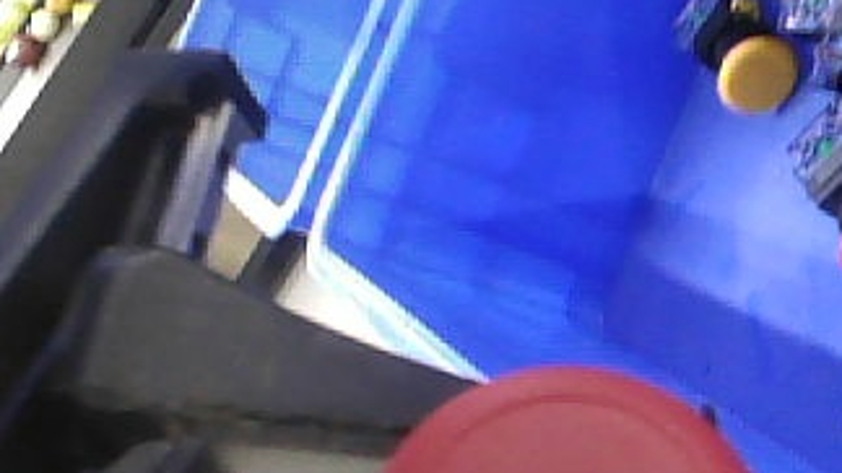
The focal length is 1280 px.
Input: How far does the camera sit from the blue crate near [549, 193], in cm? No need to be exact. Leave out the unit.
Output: 63
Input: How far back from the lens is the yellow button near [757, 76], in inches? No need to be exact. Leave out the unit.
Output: 23
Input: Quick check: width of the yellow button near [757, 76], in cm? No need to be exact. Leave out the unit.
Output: 4
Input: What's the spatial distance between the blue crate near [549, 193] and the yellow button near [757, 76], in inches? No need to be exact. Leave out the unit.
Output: 5
